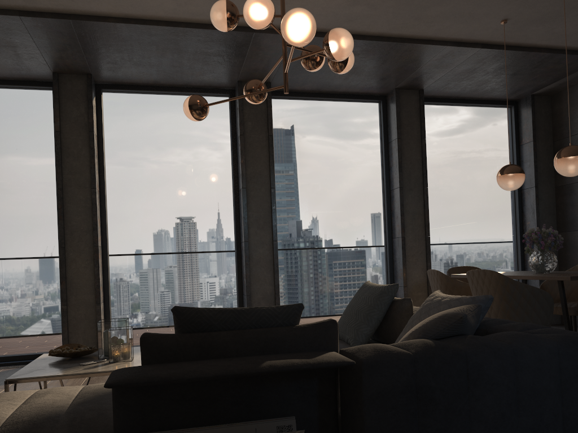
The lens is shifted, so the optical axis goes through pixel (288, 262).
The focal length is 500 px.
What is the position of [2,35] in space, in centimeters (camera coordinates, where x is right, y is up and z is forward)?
(-248, 196, 431)

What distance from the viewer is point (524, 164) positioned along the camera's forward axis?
664 centimetres

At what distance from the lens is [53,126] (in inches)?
211

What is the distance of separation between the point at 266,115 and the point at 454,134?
2578 millimetres

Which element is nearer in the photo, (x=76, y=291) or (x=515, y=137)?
(x=76, y=291)

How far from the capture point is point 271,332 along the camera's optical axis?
1948mm

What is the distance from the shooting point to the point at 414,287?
607 centimetres

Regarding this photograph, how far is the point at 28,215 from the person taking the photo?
5327 mm

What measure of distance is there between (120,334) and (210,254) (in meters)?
2.50

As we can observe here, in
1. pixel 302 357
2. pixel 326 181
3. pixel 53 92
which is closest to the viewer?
pixel 302 357

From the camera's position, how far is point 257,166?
18.5 feet

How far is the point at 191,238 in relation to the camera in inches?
225

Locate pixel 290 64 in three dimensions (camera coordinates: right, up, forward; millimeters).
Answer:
(21, 2056, 5181)

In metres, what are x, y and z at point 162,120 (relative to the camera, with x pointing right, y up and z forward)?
(-1.44, 1.61, 5.66)

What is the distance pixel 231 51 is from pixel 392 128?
2.29 metres

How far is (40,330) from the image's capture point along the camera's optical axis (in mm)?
5336

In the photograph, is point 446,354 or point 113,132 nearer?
point 446,354

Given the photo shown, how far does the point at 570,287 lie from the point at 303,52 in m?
3.31

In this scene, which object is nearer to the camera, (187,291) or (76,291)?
(76,291)

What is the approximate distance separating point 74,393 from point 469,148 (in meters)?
5.85

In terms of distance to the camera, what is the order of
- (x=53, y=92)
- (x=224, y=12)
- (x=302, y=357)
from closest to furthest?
(x=302, y=357) → (x=224, y=12) → (x=53, y=92)

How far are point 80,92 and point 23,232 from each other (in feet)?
5.25

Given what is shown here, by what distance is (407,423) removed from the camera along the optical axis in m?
1.81
